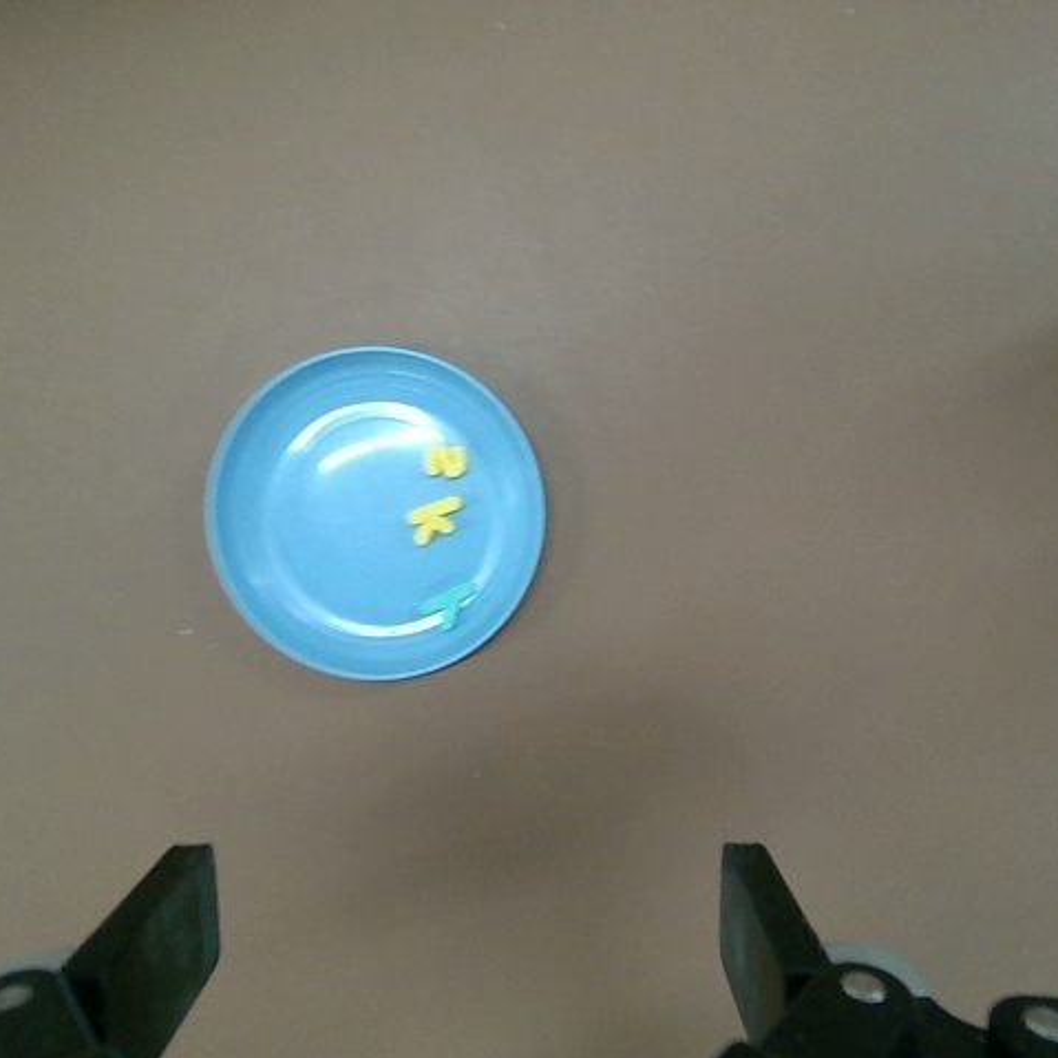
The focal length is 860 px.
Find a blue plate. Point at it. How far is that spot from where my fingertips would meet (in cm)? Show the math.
Where the fingertips would meet: pixel (472, 863), depth ≈ 16.4 cm
Blue plate: pixel (374, 498), depth ≈ 52.3 cm
Ahead = object depth - fingertip depth = 52.3 - 16.4 = 35.9 cm
Right of the fingertips ≈ -8.2 cm
Down from the fingertips ≈ -8.8 cm
Total distance = √(ahead² + right² + down²) = √(35.9² + (-8.2)² + (-8.8)²) = 37.9 cm
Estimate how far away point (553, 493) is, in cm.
53.5
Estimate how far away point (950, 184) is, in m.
0.534
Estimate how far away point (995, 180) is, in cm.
53.5
